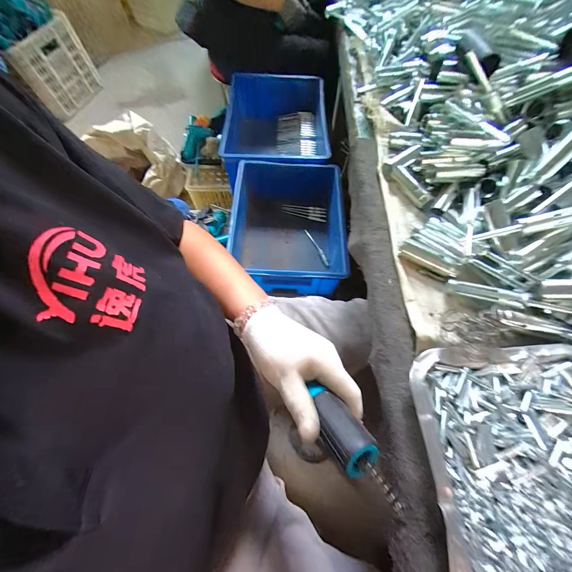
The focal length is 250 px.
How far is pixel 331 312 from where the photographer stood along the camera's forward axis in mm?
444

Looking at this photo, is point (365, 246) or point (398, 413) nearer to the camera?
point (398, 413)

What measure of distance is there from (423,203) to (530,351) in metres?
0.21

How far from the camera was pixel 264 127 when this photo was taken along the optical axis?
930 millimetres

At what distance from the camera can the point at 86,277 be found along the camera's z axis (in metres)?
0.15

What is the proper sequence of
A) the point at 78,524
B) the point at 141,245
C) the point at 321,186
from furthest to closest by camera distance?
the point at 321,186 → the point at 141,245 → the point at 78,524

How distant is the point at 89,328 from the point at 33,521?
93 mm

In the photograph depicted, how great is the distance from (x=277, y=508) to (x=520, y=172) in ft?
1.87

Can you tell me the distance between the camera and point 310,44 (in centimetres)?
82.3

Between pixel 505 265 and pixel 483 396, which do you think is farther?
pixel 505 265

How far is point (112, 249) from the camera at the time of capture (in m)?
0.18

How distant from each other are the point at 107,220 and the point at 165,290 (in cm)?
6.5

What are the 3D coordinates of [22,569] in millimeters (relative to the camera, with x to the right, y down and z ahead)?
(-121, 130, 116)

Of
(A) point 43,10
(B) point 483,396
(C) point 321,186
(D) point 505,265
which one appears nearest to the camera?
(B) point 483,396

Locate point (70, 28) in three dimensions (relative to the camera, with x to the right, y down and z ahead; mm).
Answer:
(-1064, -1271, 1247)

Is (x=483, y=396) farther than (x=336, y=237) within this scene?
No

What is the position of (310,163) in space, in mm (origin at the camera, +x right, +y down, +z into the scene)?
(63, -322, 662)

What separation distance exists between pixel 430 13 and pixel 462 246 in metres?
0.53

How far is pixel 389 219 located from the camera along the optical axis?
353 mm

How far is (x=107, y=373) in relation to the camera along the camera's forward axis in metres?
0.16

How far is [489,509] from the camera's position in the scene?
0.671 feet

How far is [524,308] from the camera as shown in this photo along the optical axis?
0.28 meters

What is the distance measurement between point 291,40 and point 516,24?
68.9 cm
